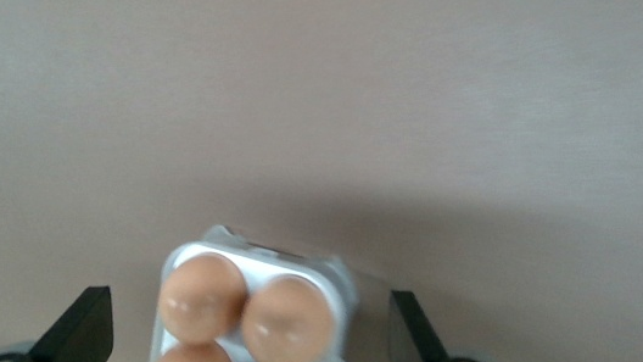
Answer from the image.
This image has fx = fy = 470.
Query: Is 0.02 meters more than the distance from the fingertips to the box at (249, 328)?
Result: No.
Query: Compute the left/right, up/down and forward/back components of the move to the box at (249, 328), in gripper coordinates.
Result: 0.004 meters to the left, 0.027 meters down, 0.029 meters forward.
